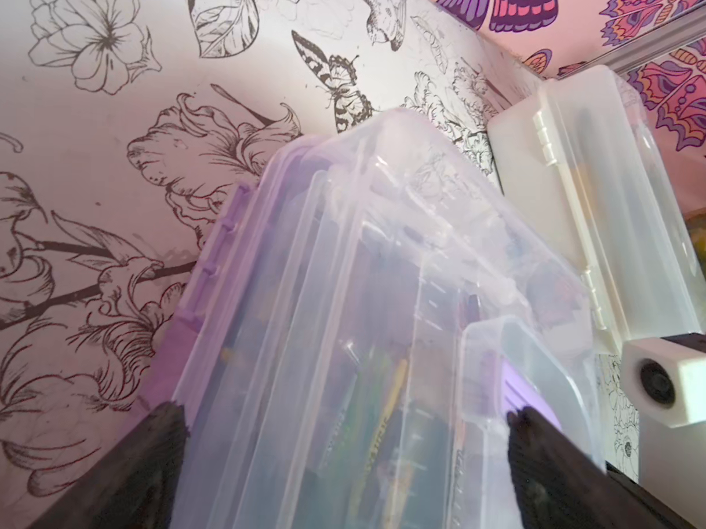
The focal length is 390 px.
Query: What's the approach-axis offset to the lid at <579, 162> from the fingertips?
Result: ~30.0 cm
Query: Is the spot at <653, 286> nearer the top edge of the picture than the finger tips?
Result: yes
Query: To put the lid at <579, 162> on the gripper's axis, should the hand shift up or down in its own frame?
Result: down
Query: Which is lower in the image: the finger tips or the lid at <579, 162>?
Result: the finger tips
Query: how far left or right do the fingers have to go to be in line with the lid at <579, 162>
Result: 22.6 cm right
